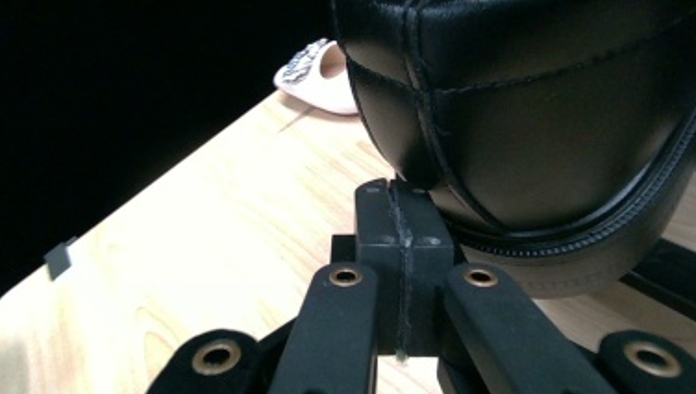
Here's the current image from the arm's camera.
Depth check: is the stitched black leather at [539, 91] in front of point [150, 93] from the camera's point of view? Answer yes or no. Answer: yes
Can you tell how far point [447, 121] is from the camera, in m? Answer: 0.090 m
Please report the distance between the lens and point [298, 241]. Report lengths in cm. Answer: 30.4 cm
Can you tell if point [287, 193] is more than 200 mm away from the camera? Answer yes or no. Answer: yes
